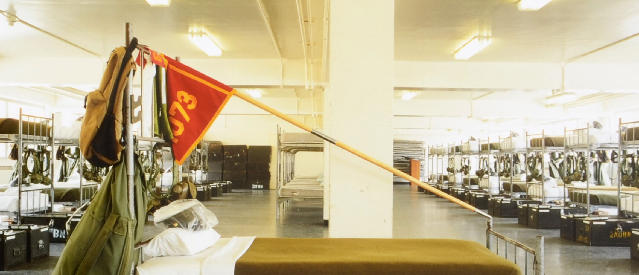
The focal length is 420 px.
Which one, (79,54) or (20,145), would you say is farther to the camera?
(79,54)

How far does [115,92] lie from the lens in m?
2.92

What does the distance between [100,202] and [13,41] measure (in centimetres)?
877

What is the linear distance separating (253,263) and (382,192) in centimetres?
155

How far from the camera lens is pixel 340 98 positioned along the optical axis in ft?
12.9

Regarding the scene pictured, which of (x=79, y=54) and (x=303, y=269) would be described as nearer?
(x=303, y=269)

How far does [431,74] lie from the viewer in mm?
11192

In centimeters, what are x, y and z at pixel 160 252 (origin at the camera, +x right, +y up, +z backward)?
(-114, -82, -295)

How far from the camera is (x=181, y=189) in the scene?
11.6ft

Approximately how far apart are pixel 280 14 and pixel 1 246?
552cm

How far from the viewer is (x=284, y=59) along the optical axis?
11.0 metres

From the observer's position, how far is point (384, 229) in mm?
3861

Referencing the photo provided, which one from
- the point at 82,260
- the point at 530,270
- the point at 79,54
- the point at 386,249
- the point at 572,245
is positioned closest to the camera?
the point at 82,260

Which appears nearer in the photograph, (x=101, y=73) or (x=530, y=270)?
(x=530, y=270)

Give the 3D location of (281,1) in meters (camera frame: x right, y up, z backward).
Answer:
(-0.64, 2.23, -6.96)

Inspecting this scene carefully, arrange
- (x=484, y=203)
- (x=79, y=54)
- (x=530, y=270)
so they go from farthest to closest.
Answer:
(x=484, y=203), (x=79, y=54), (x=530, y=270)

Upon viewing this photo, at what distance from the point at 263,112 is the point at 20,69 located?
11.0m

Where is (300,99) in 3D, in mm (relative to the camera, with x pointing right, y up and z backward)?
(-781, 1575, -17360)

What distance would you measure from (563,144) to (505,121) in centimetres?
1231

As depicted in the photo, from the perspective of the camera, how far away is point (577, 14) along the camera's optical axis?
753 centimetres

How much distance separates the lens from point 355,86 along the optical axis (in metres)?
3.94

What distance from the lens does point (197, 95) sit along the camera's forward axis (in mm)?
3570

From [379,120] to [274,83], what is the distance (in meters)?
7.45
